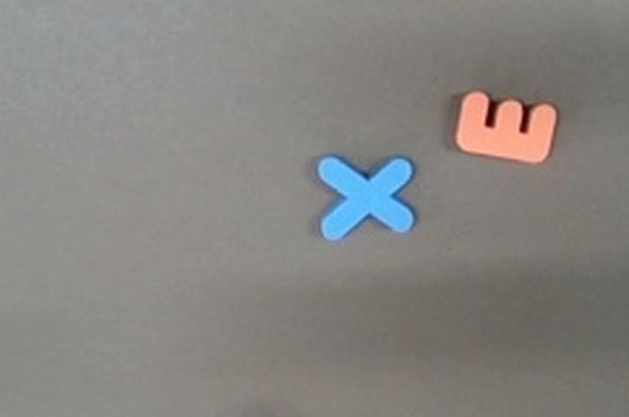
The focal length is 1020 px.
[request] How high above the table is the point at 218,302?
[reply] 0.0 inches
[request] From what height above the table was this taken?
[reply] 13.8 inches
